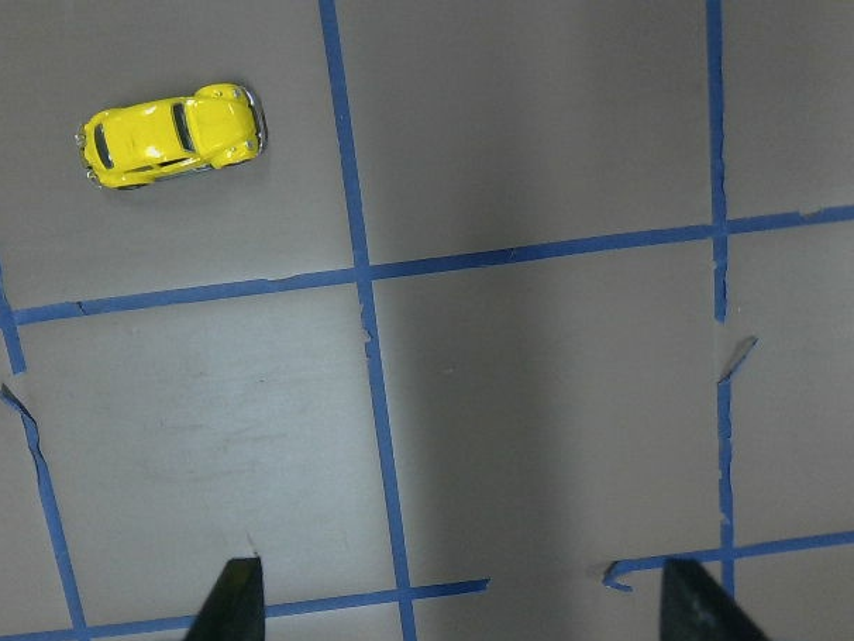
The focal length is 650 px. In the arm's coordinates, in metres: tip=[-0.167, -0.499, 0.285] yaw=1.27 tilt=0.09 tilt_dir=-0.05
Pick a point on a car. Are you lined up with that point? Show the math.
Car: pixel (135, 147)
Going straight down, the gripper lands at: (415, 343)
Gap right in the image ≈ -0.168 m
Gap up in the image ≈ 0.130 m
Image right, in the arm's axes = (cos(yaw), sin(yaw)) = (cos(1.27), sin(1.27)) = (0.296, 0.955)
Image up, in the arm's axes = (-sin(yaw), cos(yaw)) = (-0.955, 0.296)
Move = gap right × image right + gap up × image up = -0.168 × (0.296, 0.955) + 0.130 × (-0.955, 0.296) = (-0.174, -0.122) m
New position = tip + move = (-0.167, -0.499) + (-0.174, -0.122) = (-0.341, -0.621) m
Length of the move = √((-0.174)² + (-0.122)²) = 0.213 m
Lined up (within 0.02 m)? 0.213 ≥ 0.02, so no
